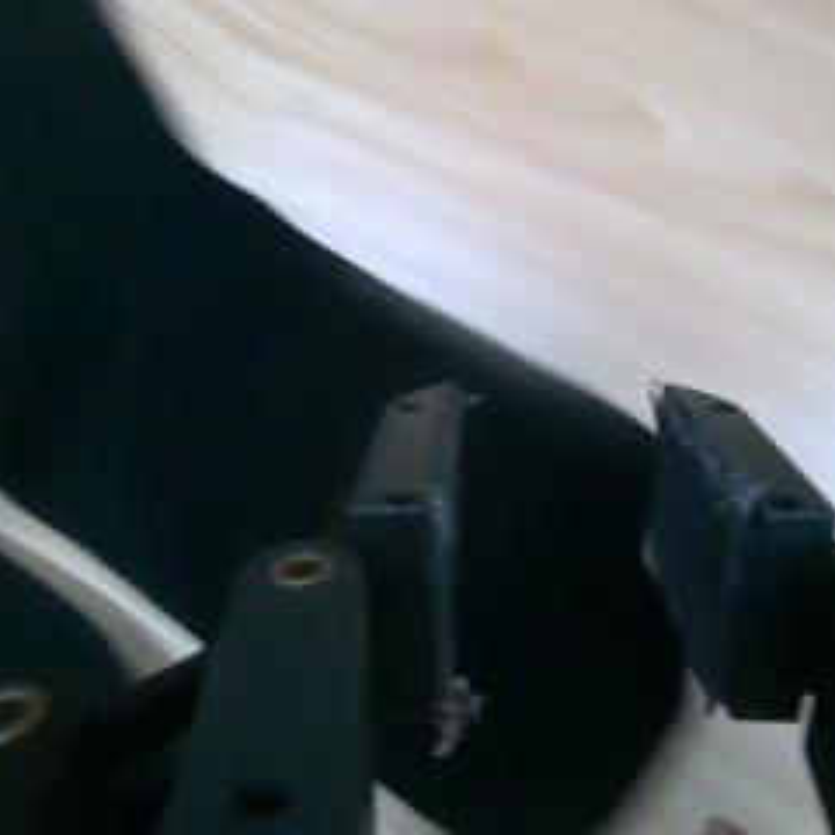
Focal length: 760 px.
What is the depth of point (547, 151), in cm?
18.4
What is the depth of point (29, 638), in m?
0.14
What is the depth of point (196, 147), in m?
0.18
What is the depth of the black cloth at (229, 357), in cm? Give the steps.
True size ~ 7.9 cm
Endpoints: (88, 543), (316, 244)
Size in the image = sqrt((316 - 88)**2 + (543 - 244)**2) = 376 px
Distance = focal length * true size / size in the image = 760 * 7.9 / 376 = 16.0 cm
